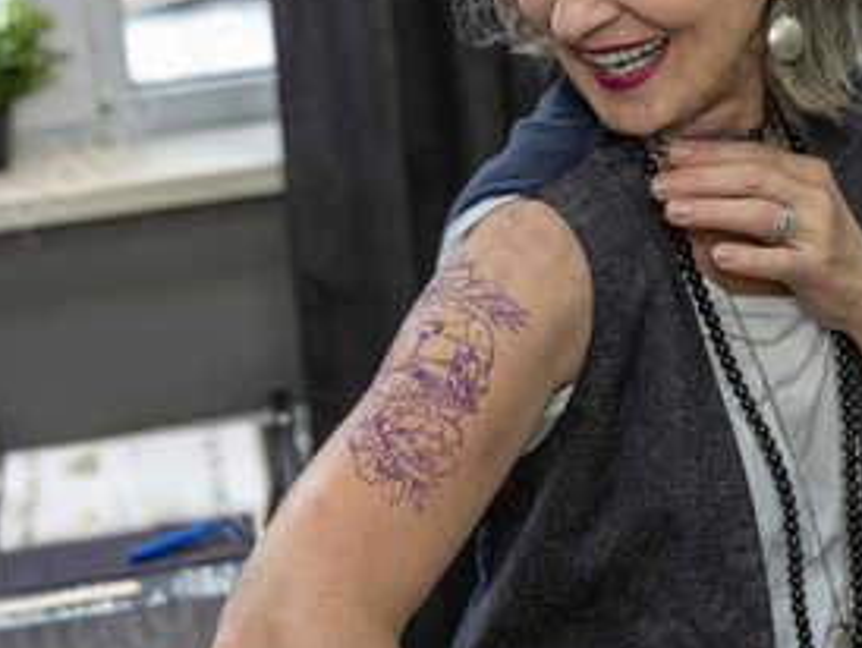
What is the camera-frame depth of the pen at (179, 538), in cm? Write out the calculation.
Edges: (128, 559), (220, 522)
Actual size parallel to the image plane ≈ 11.6 cm
Apparent size = sqrt((220 - 128)^2 + (559 - 522)^2) = 99 px
Focal length ≈ 1720 px
Depth = focal length * actual size / apparent size = 1720 * 11.6 / 99 = 201.5 cm
